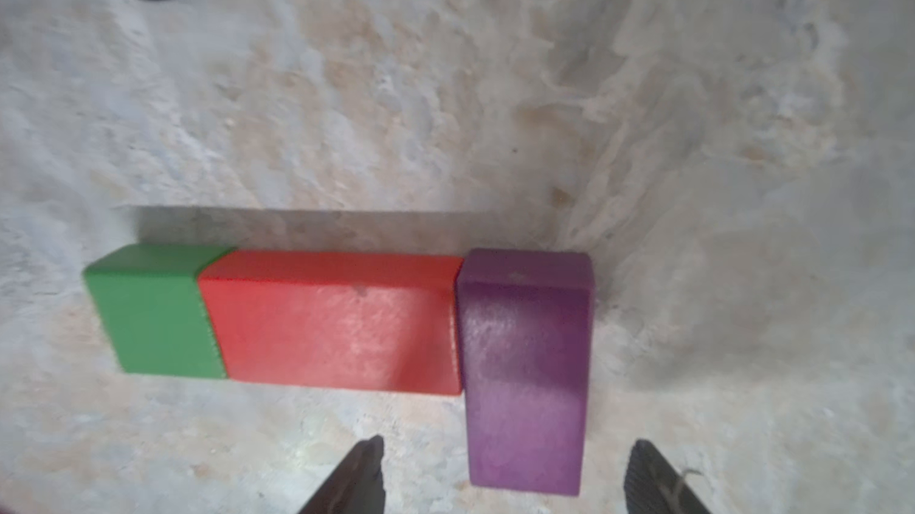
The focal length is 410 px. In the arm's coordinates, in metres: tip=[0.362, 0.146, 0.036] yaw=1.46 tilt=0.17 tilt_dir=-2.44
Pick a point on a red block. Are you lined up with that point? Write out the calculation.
Red block: at (334, 325)
Where the gripper would land: (508, 432)
Gap right in the picture ≈ -0.042 m
Gap up in the picture ≈ 0.025 m
Picture right, in the arm's axes = (cos(yaw), sin(yaw)) = (cos(1.46), sin(1.46)) = (0.111, 0.994)
Picture up, in the arm's axes = (-sin(yaw), cos(yaw)) = (-0.994, 0.111)
Move = gap right * picture right + gap up * picture up = -0.042 * (0.111, 0.994) + 0.025 * (-0.994, 0.111) = (-0.030, -0.039) m
New position = tip + move = (0.362, 0.146) + (-0.030, -0.039) = (0.332, 0.107) m
Length of the move = sqrt((-0.030)^2 + (-0.039)^2) = 0.049 m
Lined up (within 0.02 m)? 0.049 >= 0.02, so no
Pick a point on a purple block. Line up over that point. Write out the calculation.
Purple block: at (523, 370)
Where the gripper would land: (508, 432)
Gap right in the picture ≈ 0.003 m
Gap up in the picture ≈ 0.018 m
Picture right, in the arm's axes = (cos(yaw), sin(yaw)) = (cos(1.46), sin(1.46)) = (0.111, 0.994)
Picture up, in the arm's axes = (-sin(yaw), cos(yaw)) = (-0.994, 0.111)
Move = gap right * picture right + gap up * picture up = 0.003 * (0.111, 0.994) + 0.018 * (-0.994, 0.111) = (-0.018, 0.005) m
New position = tip + move = (0.362, 0.146) + (-0.018, 0.005) = (0.344, 0.151) m
Length of the move = sqrt((-0.018)^2 + 0.005^2) = 0.019 m
Lined up already (within 0.02 m)? 0.019 < 0.02, so yes
